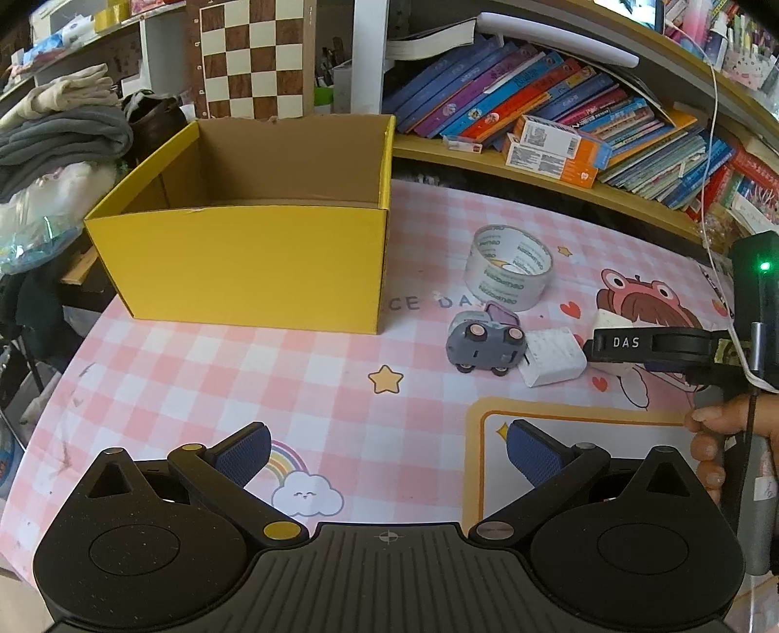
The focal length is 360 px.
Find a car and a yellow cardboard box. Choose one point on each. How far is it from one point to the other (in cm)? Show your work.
Car: at (487, 343), depth ≈ 26.0 cm
Yellow cardboard box: at (253, 263), depth ≈ 24.0 cm
Offset in the image plane ≈ 17.7 cm
Depth offset = 26.0 − 24.0 = 2.0 cm
Straight-line distance = √(offset in the image plane² + depth offset²) = √(17.7² + 2.0²) = 17.8 cm
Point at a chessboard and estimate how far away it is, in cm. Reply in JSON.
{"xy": [248, 58], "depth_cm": 28.8}
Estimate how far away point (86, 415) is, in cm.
21.8
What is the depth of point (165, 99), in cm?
35.5
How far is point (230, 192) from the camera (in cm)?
40.9
